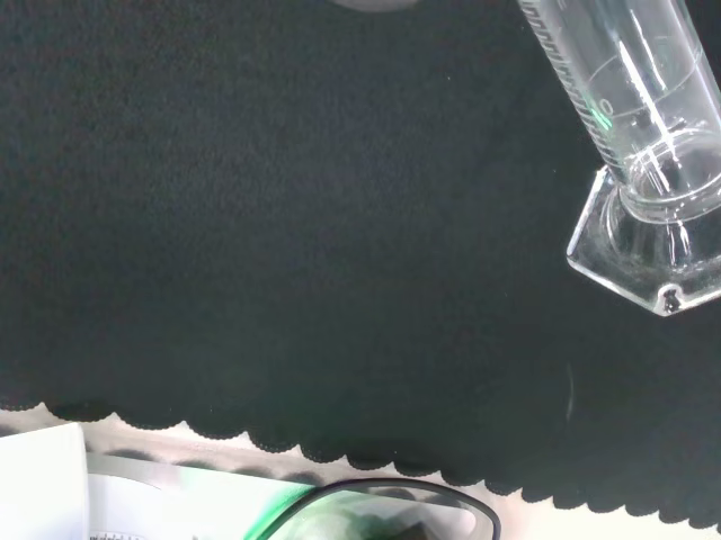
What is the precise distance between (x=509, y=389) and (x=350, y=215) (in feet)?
0.57

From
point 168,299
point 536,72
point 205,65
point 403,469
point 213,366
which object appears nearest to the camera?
point 205,65

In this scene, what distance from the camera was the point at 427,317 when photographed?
0.39 meters

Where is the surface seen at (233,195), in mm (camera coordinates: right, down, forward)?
(-61, -36, 321)

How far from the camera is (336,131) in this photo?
0.31 meters

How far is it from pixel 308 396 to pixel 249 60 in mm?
201

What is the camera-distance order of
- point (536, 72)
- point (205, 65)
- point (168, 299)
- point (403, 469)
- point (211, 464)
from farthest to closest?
point (403, 469)
point (211, 464)
point (168, 299)
point (536, 72)
point (205, 65)

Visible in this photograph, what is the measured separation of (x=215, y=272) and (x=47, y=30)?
0.13 meters

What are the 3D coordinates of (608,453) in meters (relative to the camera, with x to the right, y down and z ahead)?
(0.175, 0.131, 0.497)

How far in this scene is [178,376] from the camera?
37.5 cm

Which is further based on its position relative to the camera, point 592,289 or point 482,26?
point 592,289

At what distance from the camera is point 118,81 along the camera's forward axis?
0.924 ft

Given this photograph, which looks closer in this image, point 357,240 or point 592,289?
point 357,240

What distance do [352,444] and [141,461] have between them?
0.413 feet

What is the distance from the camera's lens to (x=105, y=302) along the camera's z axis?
0.34m

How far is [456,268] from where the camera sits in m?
0.37

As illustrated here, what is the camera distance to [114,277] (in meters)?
0.33

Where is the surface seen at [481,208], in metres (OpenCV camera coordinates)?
(0.061, -0.032, 0.354)

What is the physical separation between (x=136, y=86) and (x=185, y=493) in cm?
25.2

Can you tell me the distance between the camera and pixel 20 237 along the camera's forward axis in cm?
31.2

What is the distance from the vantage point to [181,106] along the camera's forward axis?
0.959ft

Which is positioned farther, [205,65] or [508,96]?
[508,96]

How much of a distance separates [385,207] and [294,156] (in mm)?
54
